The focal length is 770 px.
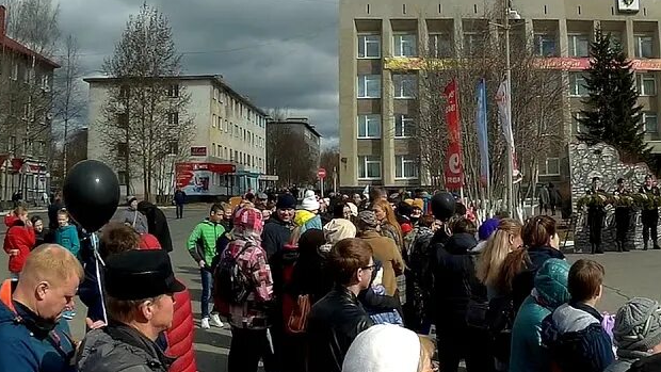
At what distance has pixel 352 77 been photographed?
5885 cm

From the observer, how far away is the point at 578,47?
60495mm

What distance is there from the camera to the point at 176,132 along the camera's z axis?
4373 cm

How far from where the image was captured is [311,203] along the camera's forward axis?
544 inches

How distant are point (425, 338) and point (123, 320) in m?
1.20

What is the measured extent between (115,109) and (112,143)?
14.9 ft

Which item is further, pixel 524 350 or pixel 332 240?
pixel 332 240

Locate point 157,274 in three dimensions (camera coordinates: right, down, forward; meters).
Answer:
(-0.66, 0.34, 3.15)

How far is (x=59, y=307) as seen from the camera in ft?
12.2

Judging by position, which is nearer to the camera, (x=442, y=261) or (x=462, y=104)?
(x=442, y=261)

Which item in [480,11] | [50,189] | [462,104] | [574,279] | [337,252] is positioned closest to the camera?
[574,279]

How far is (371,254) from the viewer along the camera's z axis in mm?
4994

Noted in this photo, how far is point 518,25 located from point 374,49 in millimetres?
20160

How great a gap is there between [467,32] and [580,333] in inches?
1525

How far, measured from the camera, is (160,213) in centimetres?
1318

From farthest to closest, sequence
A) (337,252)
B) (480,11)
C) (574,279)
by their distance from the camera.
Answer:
(480,11), (337,252), (574,279)

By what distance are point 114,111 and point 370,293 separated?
127 ft

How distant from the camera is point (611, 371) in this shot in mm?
2761

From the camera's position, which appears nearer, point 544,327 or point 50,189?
point 544,327

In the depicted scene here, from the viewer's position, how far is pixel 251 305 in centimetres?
728

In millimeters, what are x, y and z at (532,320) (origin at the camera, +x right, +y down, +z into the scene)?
(1130, 749, 4252)

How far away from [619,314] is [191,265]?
17.5m

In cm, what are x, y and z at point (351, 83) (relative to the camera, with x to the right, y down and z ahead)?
(168, -784, 5890)
